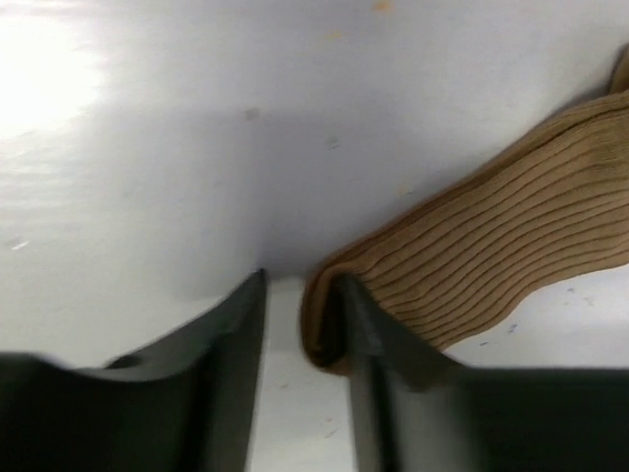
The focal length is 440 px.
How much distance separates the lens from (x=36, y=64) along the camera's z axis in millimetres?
96

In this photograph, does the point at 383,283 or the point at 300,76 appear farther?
the point at 383,283

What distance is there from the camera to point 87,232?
0.124 m

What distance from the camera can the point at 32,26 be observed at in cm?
9.1

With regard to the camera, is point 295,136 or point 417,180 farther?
point 417,180

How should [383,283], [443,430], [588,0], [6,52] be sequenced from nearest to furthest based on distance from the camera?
[443,430], [6,52], [588,0], [383,283]

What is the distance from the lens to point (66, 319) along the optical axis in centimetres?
14.1

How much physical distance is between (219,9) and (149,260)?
76 mm

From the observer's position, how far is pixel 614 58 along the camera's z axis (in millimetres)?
133

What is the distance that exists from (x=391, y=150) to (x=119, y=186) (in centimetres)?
7.9

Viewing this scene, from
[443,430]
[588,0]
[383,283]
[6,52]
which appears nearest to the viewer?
[443,430]

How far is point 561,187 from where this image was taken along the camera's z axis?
155 mm

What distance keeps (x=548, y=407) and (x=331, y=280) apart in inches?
4.78

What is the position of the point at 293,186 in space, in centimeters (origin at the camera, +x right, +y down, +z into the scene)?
(-0.6, -1.5, 13.2)

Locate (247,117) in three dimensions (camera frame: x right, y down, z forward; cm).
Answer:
(-1.8, -3.2, 11.6)

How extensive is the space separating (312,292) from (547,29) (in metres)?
0.111

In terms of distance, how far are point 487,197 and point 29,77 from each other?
137 mm

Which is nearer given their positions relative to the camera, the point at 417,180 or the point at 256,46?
the point at 256,46

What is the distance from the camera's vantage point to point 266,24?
0.103 m

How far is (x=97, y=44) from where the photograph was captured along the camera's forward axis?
9.7 centimetres

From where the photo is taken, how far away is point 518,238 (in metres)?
0.165

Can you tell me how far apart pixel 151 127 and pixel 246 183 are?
30mm

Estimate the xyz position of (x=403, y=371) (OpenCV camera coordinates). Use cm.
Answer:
(1.5, 2.2, 7.1)
